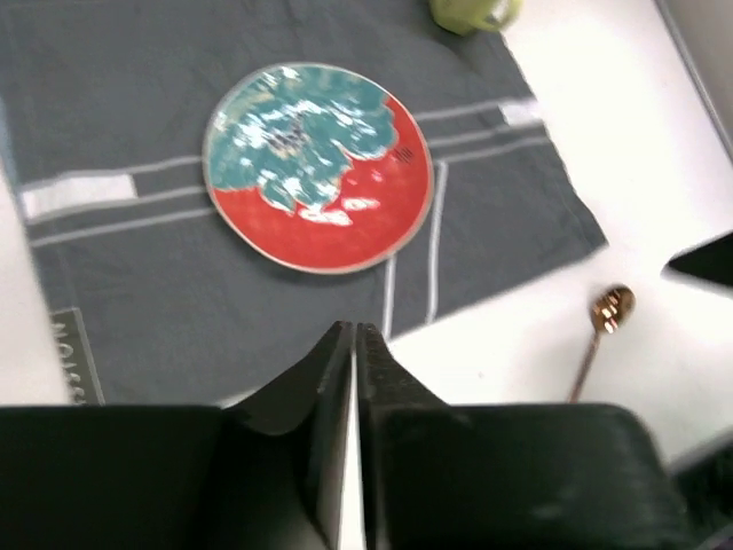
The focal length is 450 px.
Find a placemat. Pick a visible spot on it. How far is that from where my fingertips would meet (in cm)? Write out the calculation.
Where the fingertips would meet: pixel (352, 330), depth ~ 14.9 cm
Placemat: pixel (172, 314), depth ~ 38.0 cm
Ahead = object depth - fingertip depth = 38.0 - 14.9 = 23.1 cm
Right of the fingertips ~ -16.2 cm
Down from the fingertips ~ 1.2 cm
Straight-line distance = sqrt(ahead**2 + right**2 + down**2) = sqrt(23.1**2 + (-16.2)**2 + 1.2**2) = 28.2 cm
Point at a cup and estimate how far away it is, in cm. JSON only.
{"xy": [459, 16], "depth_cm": 49.3}
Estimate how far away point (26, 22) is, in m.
0.40
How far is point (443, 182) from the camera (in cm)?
47.5
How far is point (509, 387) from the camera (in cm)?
44.9
